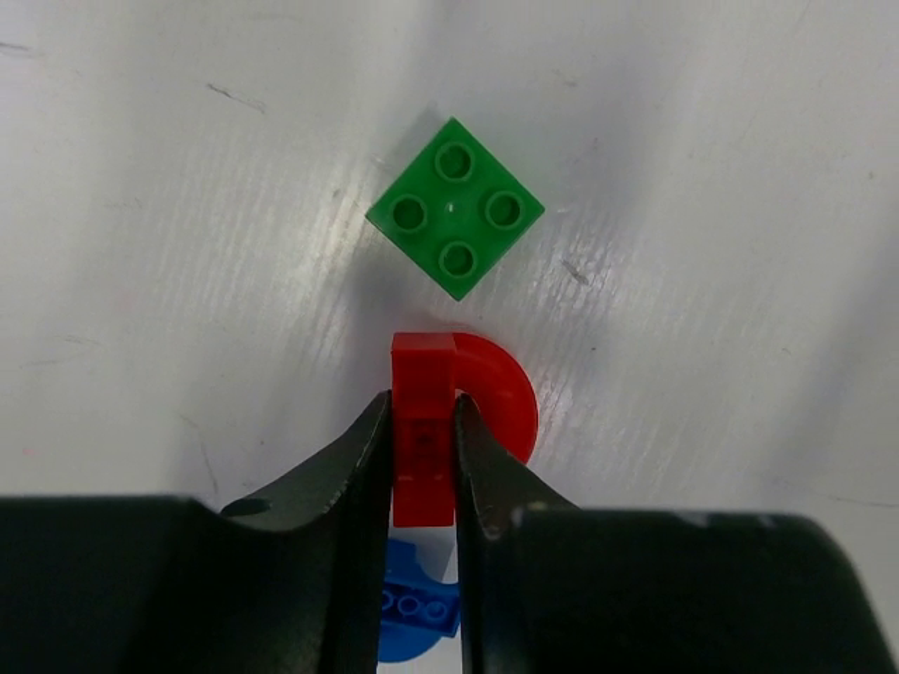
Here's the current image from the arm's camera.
(1) What's the minimum gripper opening that fits around the green brick near (457, 209)?
Solution: The estimated width of the green brick near (457, 209) is 3.0 cm.
